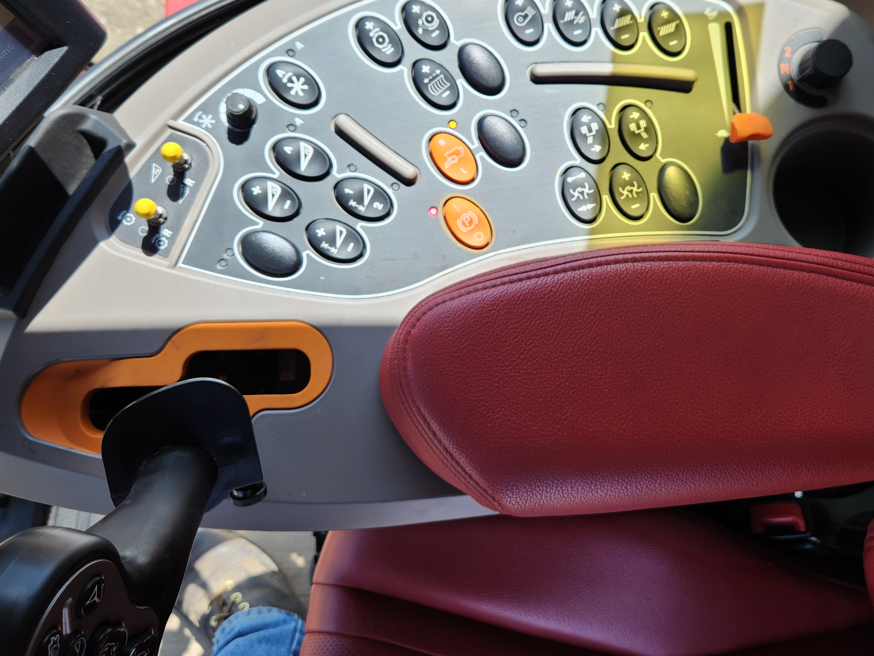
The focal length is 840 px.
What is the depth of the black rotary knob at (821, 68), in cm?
54.0
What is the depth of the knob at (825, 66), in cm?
54.0
